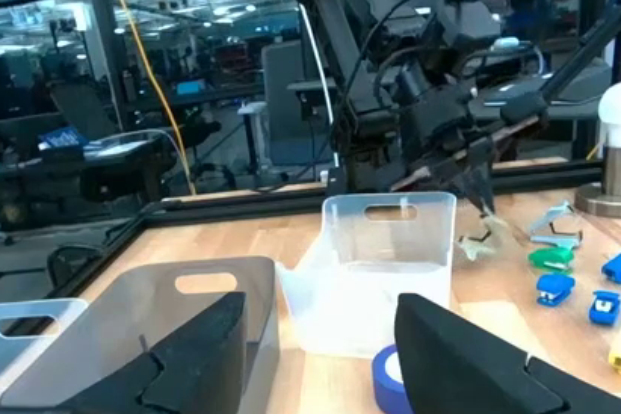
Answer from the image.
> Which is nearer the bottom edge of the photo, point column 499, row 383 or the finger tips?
point column 499, row 383
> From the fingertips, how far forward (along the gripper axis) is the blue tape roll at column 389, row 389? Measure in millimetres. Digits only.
190
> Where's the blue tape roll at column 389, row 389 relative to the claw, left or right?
right
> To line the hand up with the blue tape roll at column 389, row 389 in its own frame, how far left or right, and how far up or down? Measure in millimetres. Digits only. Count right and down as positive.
(70, 170)
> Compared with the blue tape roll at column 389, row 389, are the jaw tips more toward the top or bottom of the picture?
top
